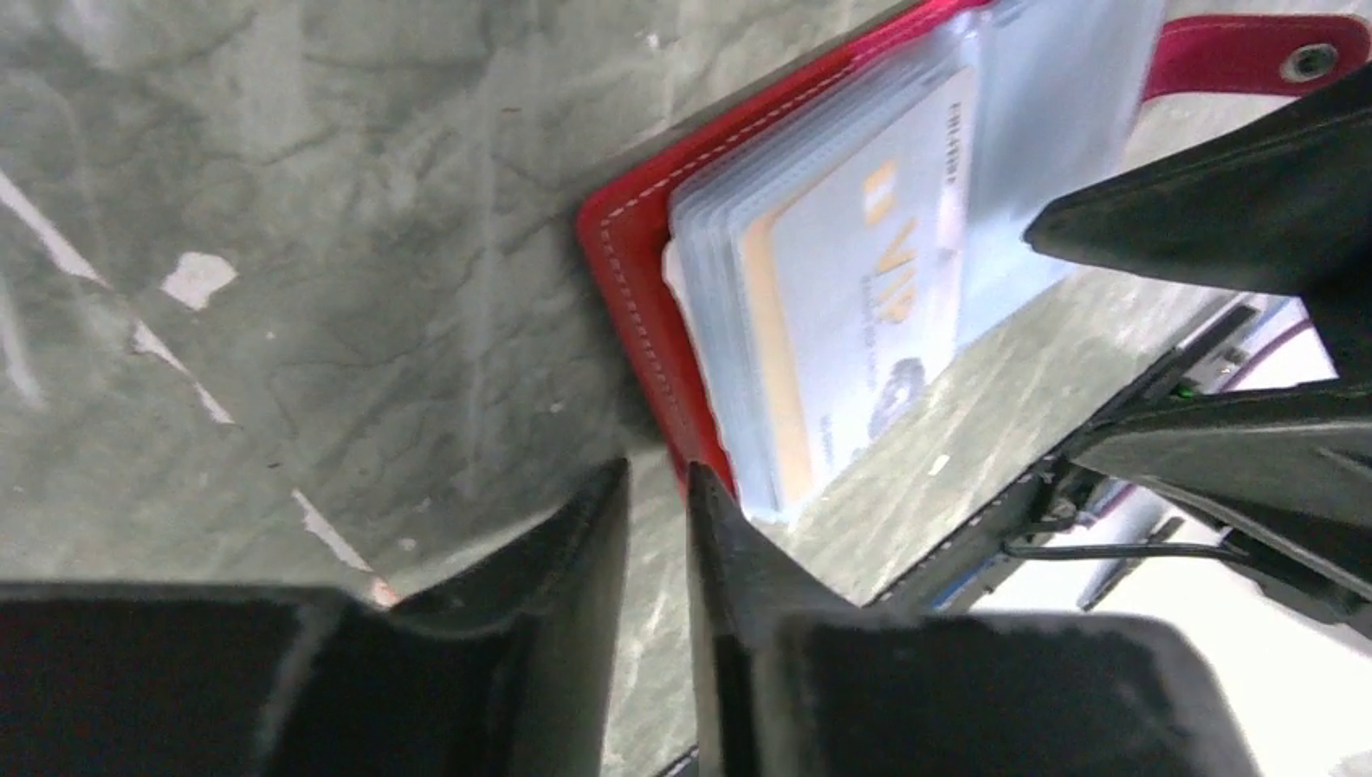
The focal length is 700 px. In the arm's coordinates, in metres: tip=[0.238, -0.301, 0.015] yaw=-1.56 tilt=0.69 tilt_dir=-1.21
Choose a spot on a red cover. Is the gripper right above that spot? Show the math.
Red cover: pixel (1222, 52)
Spot straight below the gripper: (638, 457)
Error right in the picture: about 0.175 m
Error up in the picture: about 0.065 m
Picture right, in the arm's axes = (cos(yaw), sin(yaw)) = (cos(-1.56), sin(-1.56)) = (0.011, -1.000)
Picture up, in the arm's axes = (-sin(yaw), cos(yaw)) = (1.000, 0.011)
Move = error right * picture right + error up * picture up = 0.175 * (0.011, -1.000) + 0.065 * (1.000, 0.011) = (0.067, -0.174) m
New position = tip + move = (0.238, -0.301) + (0.067, -0.174) = (0.305, -0.475) m
Length of the move = sqrt(0.067^2 + (-0.174)^2) = 0.186 m
Lined up (within 0.02 m)? 0.186 >= 0.02, so no
